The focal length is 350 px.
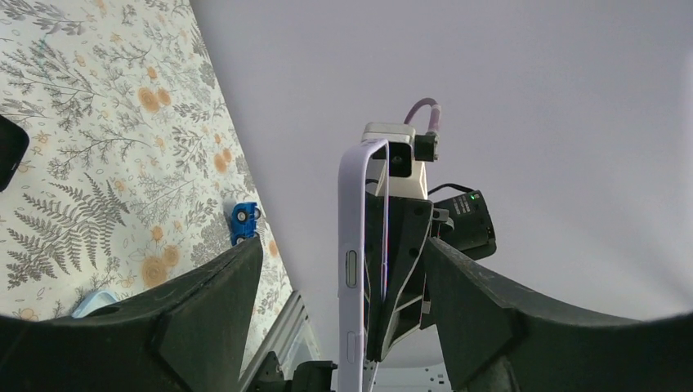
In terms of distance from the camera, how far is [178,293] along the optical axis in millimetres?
85

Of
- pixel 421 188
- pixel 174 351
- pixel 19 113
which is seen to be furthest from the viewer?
pixel 19 113

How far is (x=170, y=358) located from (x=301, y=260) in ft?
2.684

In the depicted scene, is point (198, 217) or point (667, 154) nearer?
point (198, 217)

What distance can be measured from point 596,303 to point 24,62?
1.065 meters

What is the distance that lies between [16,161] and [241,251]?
35.1cm

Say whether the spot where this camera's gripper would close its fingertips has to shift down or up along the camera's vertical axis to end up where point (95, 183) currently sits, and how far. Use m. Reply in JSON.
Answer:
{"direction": "up", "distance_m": 0.038}

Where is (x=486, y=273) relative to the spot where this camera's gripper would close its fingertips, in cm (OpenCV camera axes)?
(4.1, 0.2, -5.0)

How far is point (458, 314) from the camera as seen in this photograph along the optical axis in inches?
4.04

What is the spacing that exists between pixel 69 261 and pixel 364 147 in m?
0.372

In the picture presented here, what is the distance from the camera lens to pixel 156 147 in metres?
0.527

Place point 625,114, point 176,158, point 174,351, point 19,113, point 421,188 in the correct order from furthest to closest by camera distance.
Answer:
point 625,114 → point 176,158 → point 19,113 → point 421,188 → point 174,351

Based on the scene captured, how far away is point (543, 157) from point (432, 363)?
1.842 feet

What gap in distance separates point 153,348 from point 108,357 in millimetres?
12

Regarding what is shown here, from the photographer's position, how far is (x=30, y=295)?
0.320 meters

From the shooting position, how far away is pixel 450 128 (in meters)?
0.739

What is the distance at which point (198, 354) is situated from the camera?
83 millimetres

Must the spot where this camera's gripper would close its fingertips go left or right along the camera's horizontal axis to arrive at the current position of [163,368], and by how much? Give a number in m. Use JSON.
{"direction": "left", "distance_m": 0.034}

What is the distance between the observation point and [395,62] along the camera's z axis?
72.4 cm

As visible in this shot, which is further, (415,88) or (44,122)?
(415,88)

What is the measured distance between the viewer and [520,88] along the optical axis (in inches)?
27.40

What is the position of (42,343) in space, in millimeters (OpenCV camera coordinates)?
(-39, 18, 45)

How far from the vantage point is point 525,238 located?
0.772 meters

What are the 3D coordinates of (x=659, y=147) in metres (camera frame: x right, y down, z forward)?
(0.608, -0.102, 0.679)

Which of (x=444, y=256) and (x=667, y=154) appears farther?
(x=667, y=154)

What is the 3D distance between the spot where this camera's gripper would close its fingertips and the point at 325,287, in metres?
0.766

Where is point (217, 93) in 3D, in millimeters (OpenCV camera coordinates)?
(-278, -227, 747)
